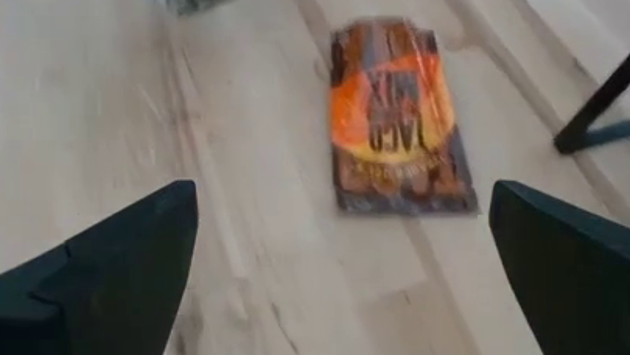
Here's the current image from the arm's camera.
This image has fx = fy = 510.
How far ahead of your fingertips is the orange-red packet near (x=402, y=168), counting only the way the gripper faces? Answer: 0.17 meters.
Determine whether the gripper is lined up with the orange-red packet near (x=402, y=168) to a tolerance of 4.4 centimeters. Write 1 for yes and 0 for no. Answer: 0
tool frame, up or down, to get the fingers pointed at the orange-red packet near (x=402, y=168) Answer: Down.
